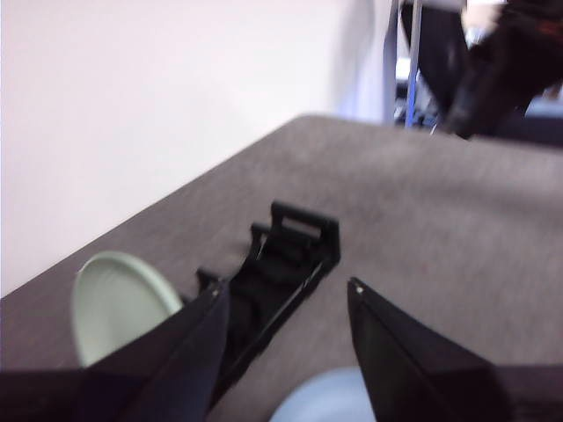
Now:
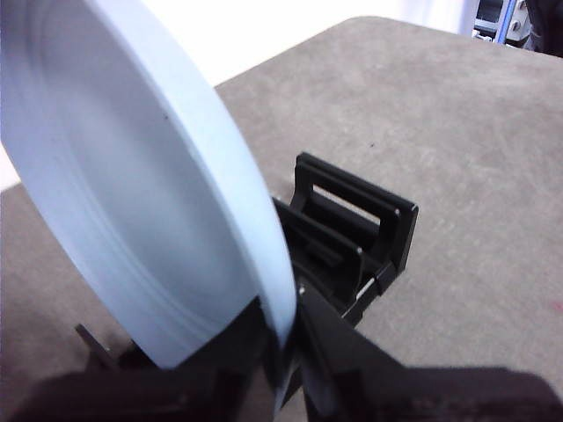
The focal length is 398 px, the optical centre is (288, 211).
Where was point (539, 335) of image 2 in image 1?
[412, 281]
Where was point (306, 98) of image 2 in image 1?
[273, 172]
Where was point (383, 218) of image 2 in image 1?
[321, 229]
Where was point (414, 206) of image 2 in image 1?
[337, 219]
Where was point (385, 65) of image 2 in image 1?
[324, 146]
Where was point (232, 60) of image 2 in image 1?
[220, 151]
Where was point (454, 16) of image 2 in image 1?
[377, 105]
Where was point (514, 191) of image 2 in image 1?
[402, 213]
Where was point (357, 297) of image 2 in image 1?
[313, 273]
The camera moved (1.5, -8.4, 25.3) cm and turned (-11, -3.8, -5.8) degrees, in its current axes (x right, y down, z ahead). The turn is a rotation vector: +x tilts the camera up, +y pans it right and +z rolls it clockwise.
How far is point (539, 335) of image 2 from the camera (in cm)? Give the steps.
Match in image 1: (412, 281)
Lens distortion: small
Without the rotation = (412, 281) rotated by (11, 3.8, 5.8) degrees = (435, 218)
Disparity in y = 218 - 335 = -117 px
Pixels from centre = 218 - 211 = 7 px
Depth = (focal length · move down - pixels from centre · move ahead) / disparity = (398 · (-8.4) - 7 · 25.3) / (-117) = (-3343.2 - 177.1) / (-117) = -3520.3 / (-117) = 30.1 cm
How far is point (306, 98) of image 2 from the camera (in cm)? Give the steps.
Match in image 1: (273, 172)
Lens distortion: small
Without the rotation = (273, 172) rotated by (11, 3.8, 5.8) degrees = (308, 92)
Disparity in y = 92 - 98 = -6 px, too small to triangulate
Estimated depth ≈ 59.3 cm
